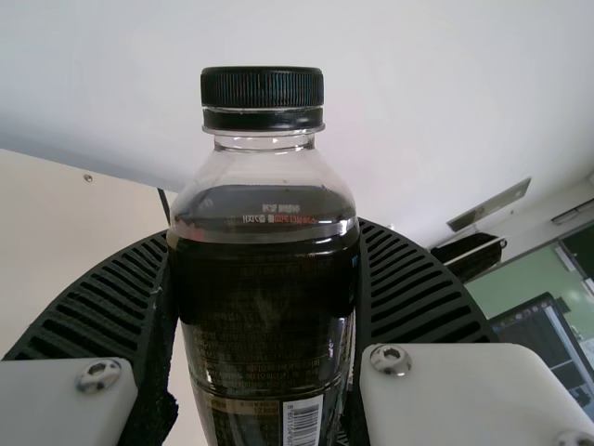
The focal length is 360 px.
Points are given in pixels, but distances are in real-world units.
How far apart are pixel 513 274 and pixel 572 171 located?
134.6 cm

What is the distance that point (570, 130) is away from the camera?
1.415 m

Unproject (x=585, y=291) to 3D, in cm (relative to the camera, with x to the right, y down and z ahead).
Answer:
(225.6, 58.1, 280.5)

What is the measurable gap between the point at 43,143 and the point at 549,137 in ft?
5.346

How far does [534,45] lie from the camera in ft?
2.835

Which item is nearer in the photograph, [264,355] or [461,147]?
[264,355]

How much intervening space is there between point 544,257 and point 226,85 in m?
3.509

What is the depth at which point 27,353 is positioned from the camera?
0.074 m

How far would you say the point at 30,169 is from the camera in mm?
543

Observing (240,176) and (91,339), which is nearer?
(91,339)

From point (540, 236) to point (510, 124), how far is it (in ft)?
6.104

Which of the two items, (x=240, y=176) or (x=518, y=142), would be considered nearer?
(x=240, y=176)

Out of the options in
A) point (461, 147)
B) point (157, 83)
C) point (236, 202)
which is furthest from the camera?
point (461, 147)

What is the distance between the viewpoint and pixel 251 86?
0.097m

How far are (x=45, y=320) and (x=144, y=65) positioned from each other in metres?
0.568

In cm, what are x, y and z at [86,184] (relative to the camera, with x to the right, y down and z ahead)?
(-35.9, -5.6, 61.4)

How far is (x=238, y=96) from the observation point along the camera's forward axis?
0.098 meters

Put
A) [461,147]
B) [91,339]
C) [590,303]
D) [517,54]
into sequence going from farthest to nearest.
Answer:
[590,303]
[461,147]
[517,54]
[91,339]

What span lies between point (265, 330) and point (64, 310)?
0.050 m

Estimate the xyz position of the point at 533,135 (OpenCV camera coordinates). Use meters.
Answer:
(0.868, -0.301, 1.318)

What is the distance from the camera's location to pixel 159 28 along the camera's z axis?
516 mm

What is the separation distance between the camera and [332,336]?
10.8 centimetres

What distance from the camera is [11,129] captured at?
0.562 meters
